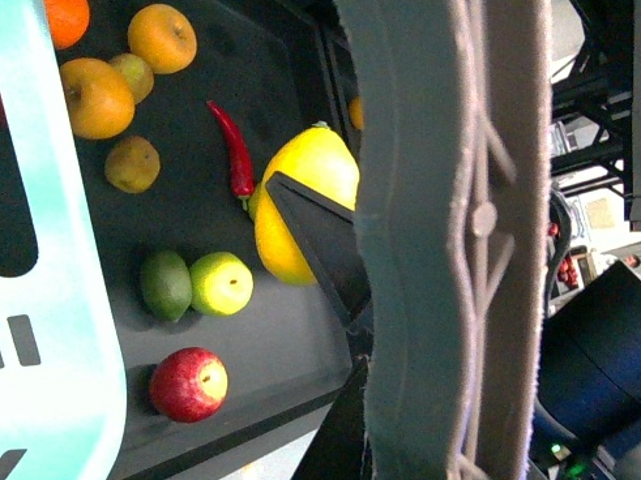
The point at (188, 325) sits 63 cm from the camera.
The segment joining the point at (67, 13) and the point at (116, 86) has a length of 8 cm.
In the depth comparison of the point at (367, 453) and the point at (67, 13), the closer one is the point at (367, 453).
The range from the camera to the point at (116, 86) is 55 cm.
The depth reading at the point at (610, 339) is 22 cm.
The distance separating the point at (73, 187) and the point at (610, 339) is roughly 23 cm.
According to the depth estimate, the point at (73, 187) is 21 cm from the camera.
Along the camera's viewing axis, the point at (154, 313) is 59 cm out.
